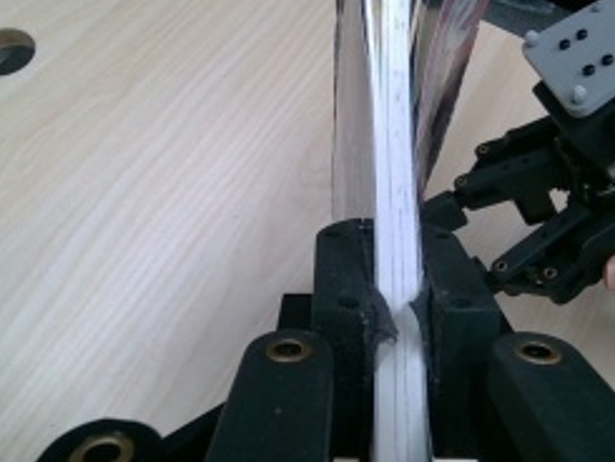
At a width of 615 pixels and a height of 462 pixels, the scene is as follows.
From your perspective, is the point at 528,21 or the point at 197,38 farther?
the point at 528,21

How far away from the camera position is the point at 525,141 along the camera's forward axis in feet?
0.902

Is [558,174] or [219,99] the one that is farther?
[219,99]

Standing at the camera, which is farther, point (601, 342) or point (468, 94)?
point (468, 94)

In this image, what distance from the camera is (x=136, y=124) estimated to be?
40.7 cm

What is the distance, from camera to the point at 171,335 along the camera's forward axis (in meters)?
0.338

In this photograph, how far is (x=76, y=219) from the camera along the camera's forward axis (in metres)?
0.371

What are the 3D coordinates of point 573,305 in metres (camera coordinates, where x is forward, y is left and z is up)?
(0.350, -0.176, -0.049)

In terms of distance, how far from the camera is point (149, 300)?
347mm

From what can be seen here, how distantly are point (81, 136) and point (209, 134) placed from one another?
91 millimetres

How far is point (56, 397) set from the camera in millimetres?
318

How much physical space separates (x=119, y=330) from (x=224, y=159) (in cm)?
13.9

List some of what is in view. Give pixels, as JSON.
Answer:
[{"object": "magazine", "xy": [387, 91]}]

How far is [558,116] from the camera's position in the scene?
0.233 m

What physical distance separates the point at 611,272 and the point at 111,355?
275 mm

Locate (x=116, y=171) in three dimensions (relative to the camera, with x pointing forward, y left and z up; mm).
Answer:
(388, 133, 41)

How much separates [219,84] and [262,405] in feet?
1.287

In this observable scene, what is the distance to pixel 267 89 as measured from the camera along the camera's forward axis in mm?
425
